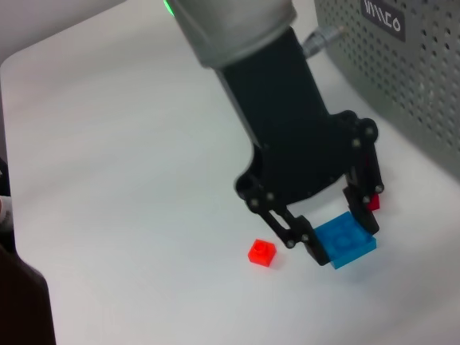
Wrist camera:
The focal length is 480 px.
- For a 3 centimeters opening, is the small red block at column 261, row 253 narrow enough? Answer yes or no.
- Yes.
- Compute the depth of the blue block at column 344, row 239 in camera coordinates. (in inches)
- 12.8 inches.
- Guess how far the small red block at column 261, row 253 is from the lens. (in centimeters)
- 35.5 centimeters.
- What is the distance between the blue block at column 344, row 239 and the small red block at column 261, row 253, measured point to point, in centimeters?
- 6.3 centimeters.
